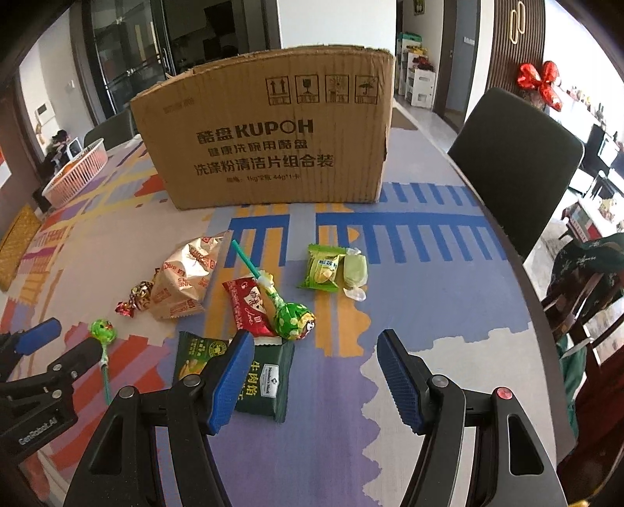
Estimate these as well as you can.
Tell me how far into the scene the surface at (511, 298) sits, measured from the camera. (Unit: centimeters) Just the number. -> 16.3
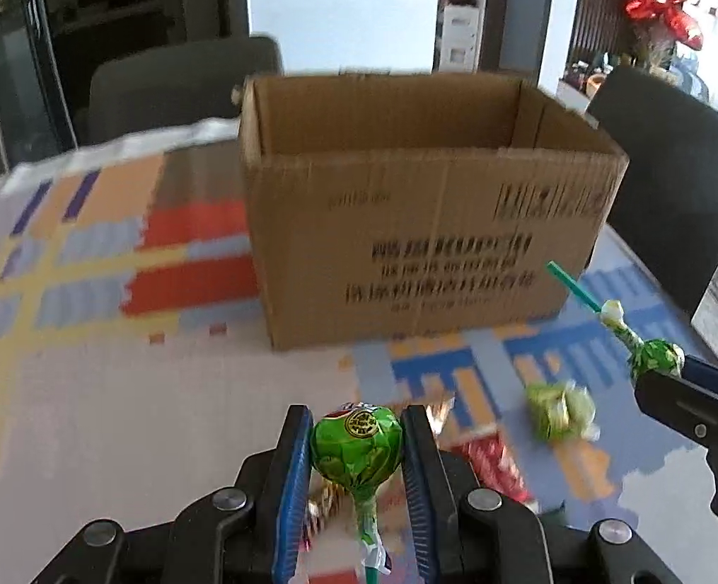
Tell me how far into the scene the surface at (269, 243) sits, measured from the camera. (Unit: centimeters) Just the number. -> 23.1
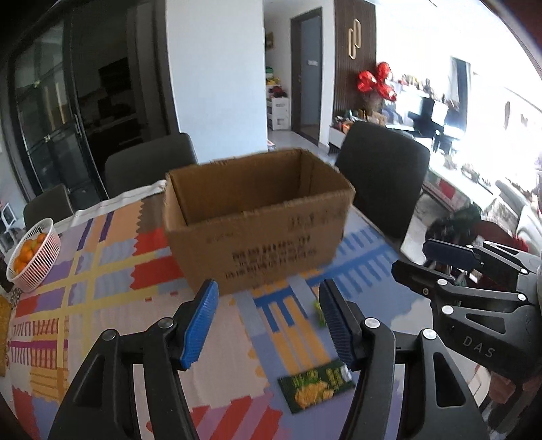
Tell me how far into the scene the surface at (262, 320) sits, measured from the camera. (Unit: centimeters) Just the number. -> 27.5
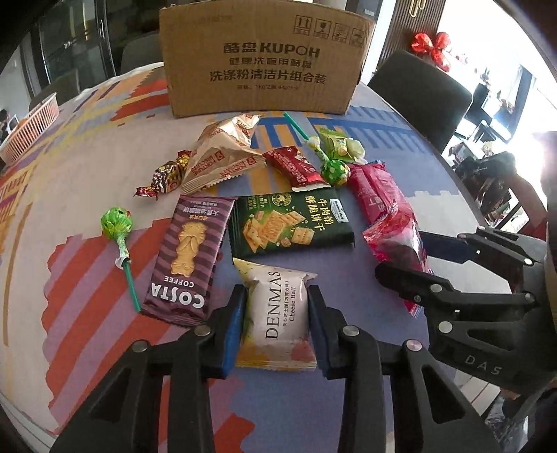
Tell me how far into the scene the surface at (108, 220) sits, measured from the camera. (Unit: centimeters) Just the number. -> 11.7
